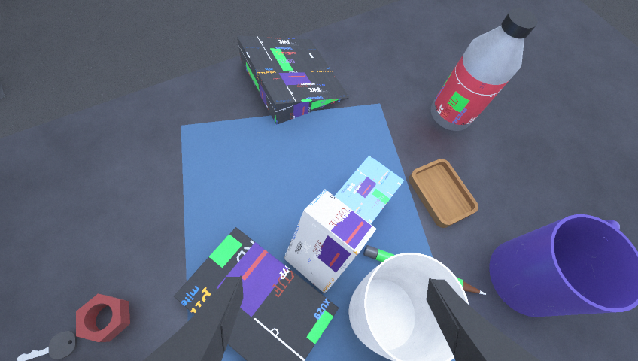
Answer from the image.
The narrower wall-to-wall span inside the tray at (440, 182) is 4.9 centimetres.
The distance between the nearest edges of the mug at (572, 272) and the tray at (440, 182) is 4.7 centimetres.
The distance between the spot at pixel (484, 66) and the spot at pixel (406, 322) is 29.4 centimetres.
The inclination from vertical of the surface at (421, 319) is 6 deg.
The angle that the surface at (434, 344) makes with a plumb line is 2 deg.
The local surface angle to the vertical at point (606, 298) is 0 deg.
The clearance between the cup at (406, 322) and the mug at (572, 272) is 9.5 centimetres.
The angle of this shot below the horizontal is 64 deg.
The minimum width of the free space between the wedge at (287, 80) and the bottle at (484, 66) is 12.0 centimetres.
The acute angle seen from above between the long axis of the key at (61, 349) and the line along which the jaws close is 19 deg.
